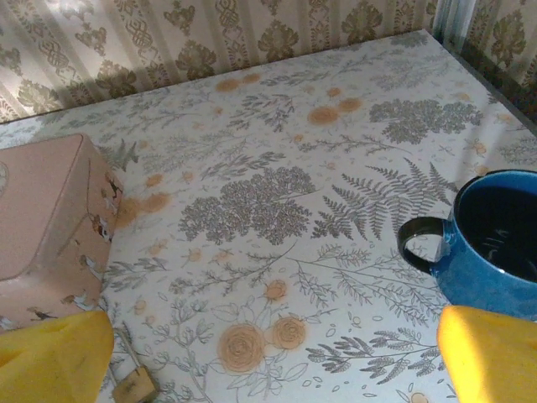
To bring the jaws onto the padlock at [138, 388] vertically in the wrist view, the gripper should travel sixteen centimetres down.
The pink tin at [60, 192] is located twenty-eight centimetres from the end effector's fingertips.
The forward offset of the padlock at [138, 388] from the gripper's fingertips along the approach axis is nine centimetres.
